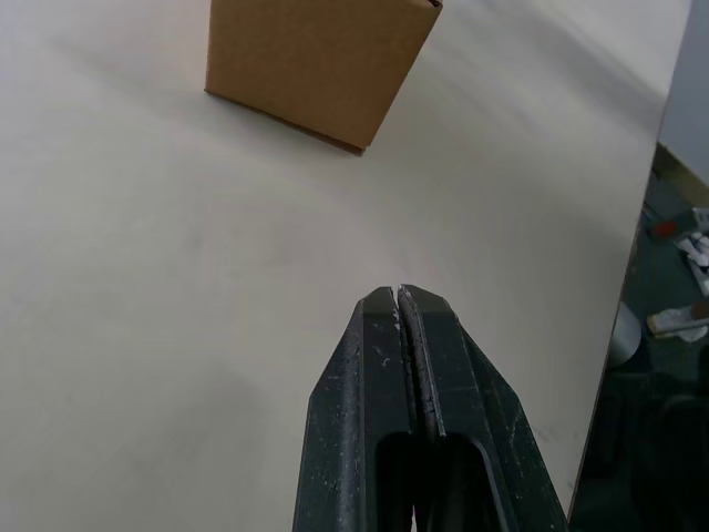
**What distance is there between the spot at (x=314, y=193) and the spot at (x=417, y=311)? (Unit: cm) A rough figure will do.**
10

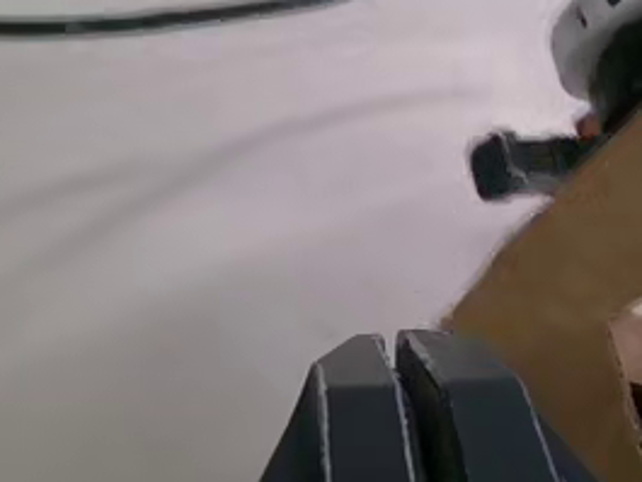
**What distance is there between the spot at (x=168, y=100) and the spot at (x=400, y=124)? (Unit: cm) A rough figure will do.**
6

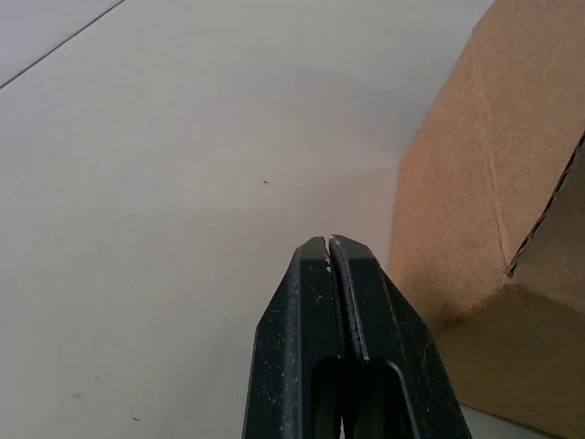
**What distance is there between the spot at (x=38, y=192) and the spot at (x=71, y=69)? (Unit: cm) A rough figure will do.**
7

